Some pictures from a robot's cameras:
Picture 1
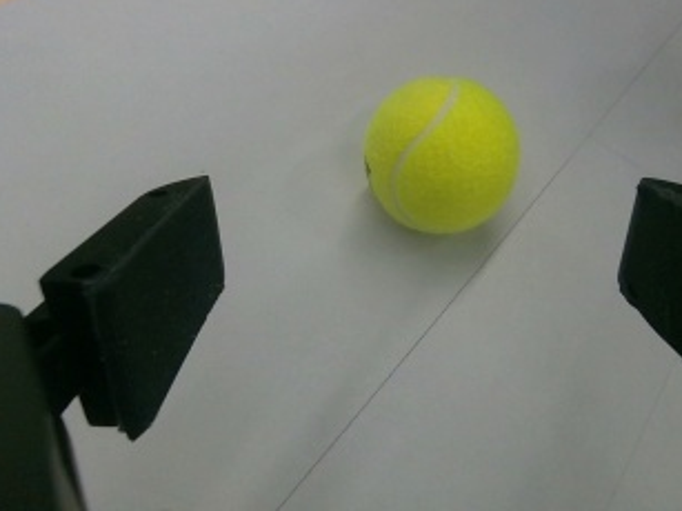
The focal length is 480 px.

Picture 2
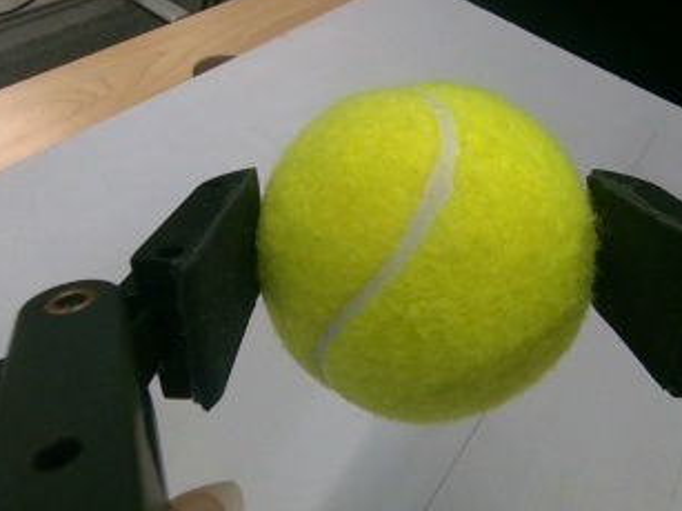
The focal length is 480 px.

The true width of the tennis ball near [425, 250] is 59 millimeters.
